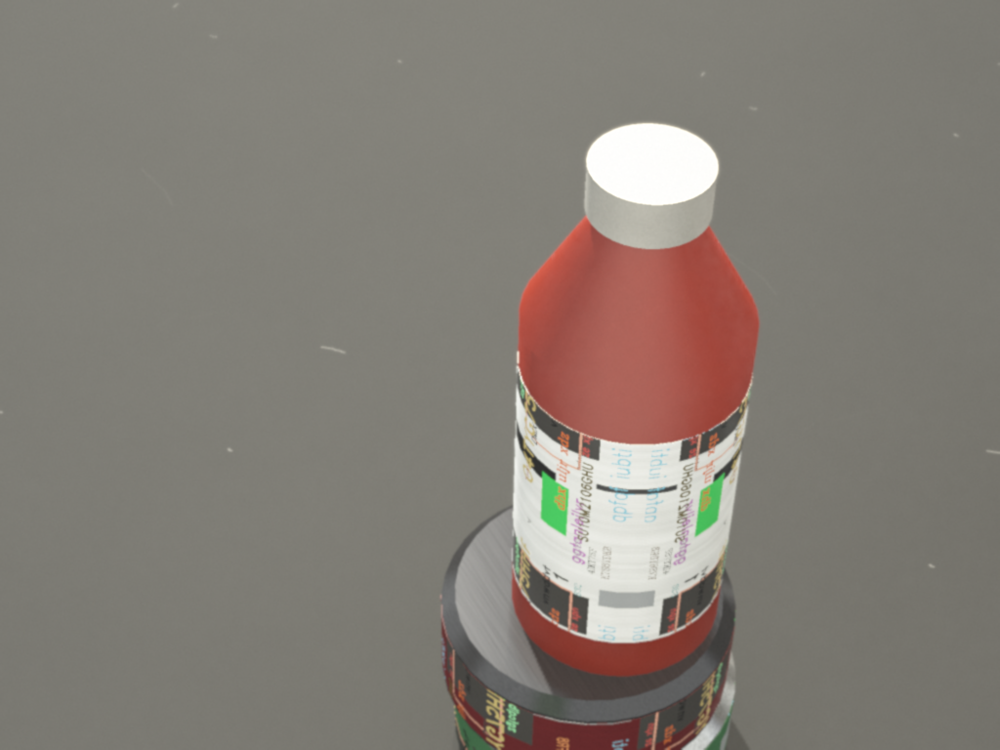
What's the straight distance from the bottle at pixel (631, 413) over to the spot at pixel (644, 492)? 1.1 in
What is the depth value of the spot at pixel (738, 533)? 25.3 in
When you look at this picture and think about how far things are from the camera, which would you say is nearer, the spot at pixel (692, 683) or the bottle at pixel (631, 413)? The bottle at pixel (631, 413)
